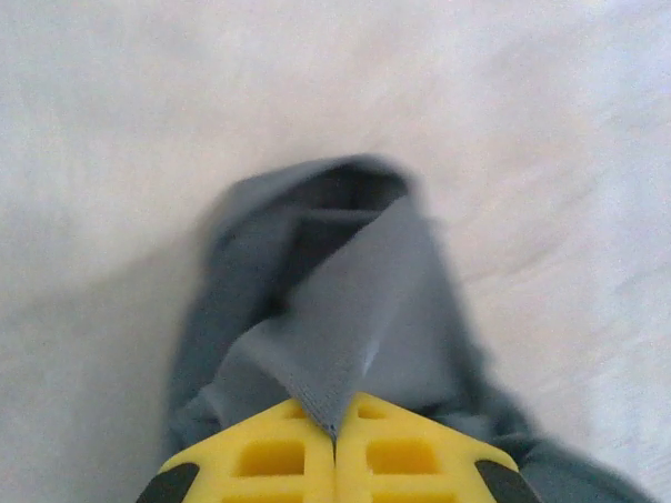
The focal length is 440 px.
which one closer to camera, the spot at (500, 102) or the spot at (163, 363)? spot at (163, 363)
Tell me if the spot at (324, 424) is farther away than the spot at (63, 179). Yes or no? No
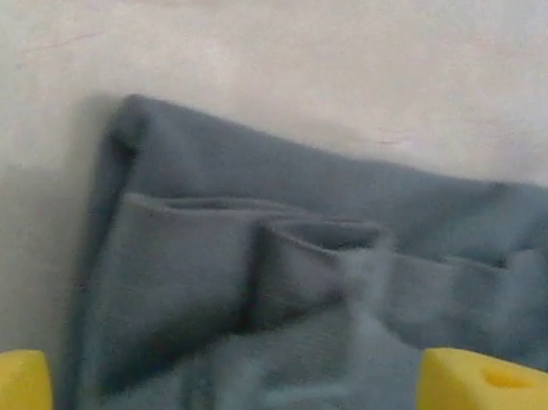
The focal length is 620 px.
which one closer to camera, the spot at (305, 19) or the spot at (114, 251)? spot at (114, 251)
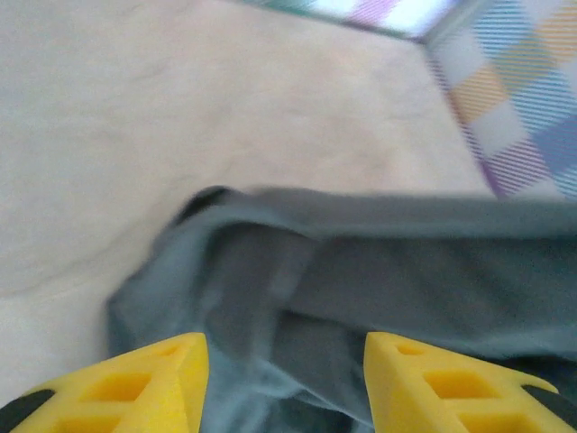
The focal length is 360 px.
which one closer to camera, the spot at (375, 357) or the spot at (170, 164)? spot at (375, 357)
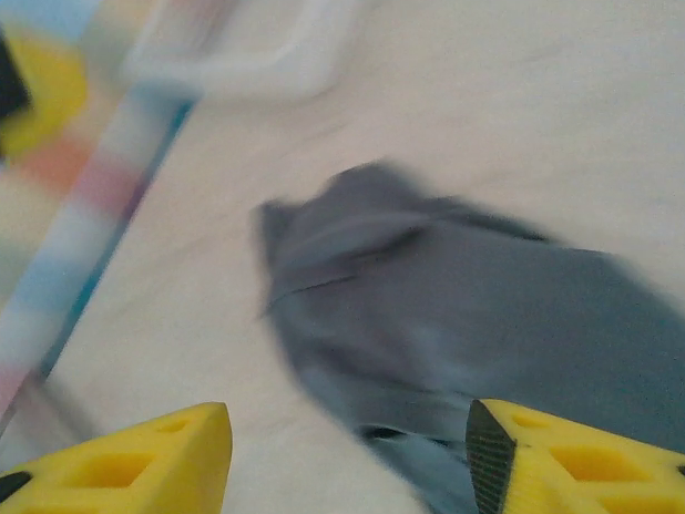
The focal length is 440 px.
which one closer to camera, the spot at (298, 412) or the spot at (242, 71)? spot at (298, 412)
